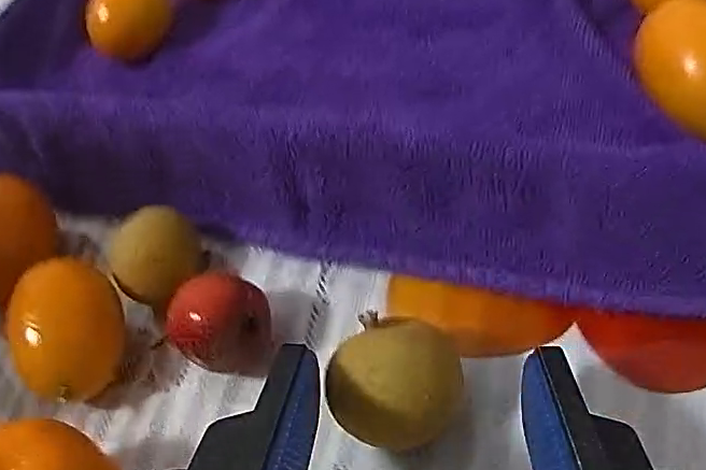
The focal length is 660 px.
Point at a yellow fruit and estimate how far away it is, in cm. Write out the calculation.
Pixel: (396, 383)
Edges: (394, 321), (394, 451)
Apparent size = 451 - 321 = 130 px
True size ≈ 2.5 cm
Distance from the camera = focal length × true size / apparent size = 660 × 2.5 / 130 = 12.7 cm
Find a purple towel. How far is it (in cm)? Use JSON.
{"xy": [420, 91], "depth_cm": 19.8}
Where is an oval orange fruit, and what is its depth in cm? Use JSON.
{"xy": [695, 62], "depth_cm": 15.4}
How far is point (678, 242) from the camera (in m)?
0.126
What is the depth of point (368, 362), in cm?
12.0
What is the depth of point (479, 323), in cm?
14.8
